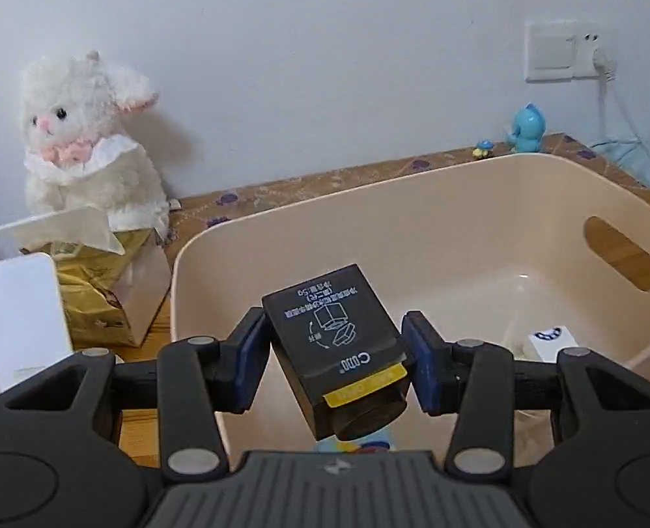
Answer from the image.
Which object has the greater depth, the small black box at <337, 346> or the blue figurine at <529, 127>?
blue figurine
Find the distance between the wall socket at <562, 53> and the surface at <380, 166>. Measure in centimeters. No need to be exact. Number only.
32
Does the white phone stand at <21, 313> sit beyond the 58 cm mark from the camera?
No
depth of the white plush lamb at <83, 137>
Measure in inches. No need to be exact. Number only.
17
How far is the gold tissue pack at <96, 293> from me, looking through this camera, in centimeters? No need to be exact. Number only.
36
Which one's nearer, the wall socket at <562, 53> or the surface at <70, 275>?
surface at <70, 275>
